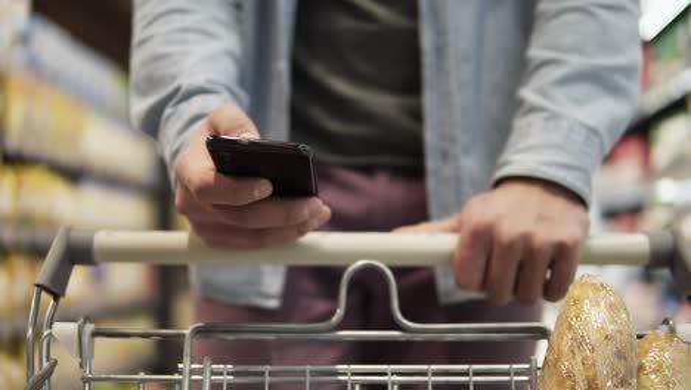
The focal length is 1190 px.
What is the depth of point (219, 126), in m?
1.055
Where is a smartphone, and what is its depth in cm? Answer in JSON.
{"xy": [266, 163], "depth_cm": 94.1}
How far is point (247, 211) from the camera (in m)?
1.027
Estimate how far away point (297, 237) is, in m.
1.065
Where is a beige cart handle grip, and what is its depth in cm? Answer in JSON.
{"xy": [324, 250], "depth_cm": 105.1}
